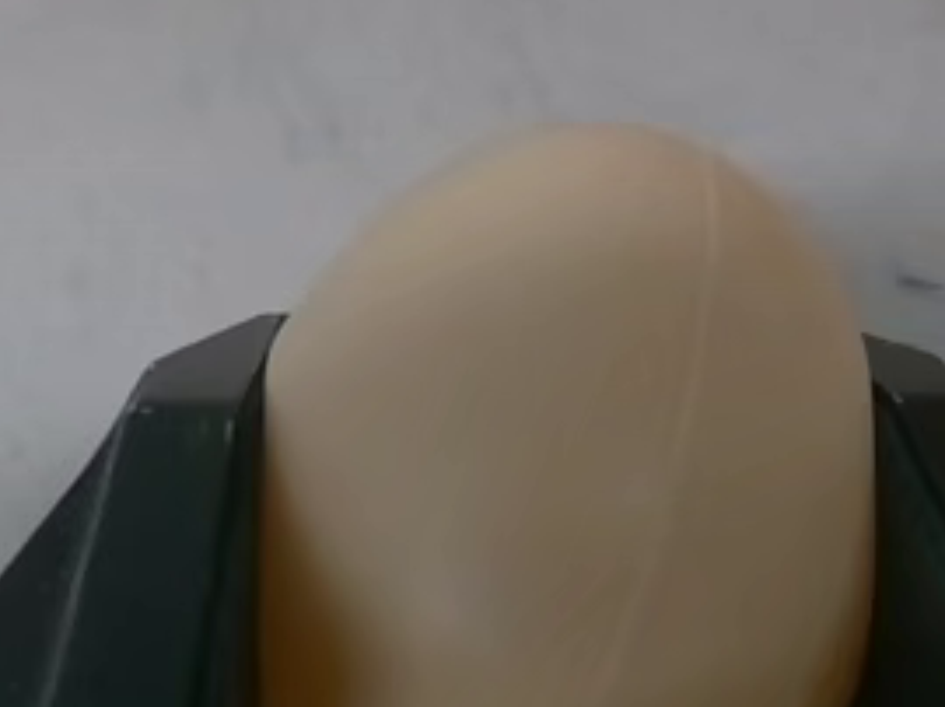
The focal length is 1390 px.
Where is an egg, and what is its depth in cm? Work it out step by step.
Pixel: (568, 474)
Endpoints: (264, 530), (869, 530)
Size in the image = 869 - 264 = 605 px
Actual size: about 3.3 cm
Distance = focal length * actual size / size in the image = 1390 * 3.3 / 605 = 7.6 cm
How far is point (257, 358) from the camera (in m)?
0.09
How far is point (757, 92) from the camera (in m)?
0.11
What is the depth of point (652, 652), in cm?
6.9
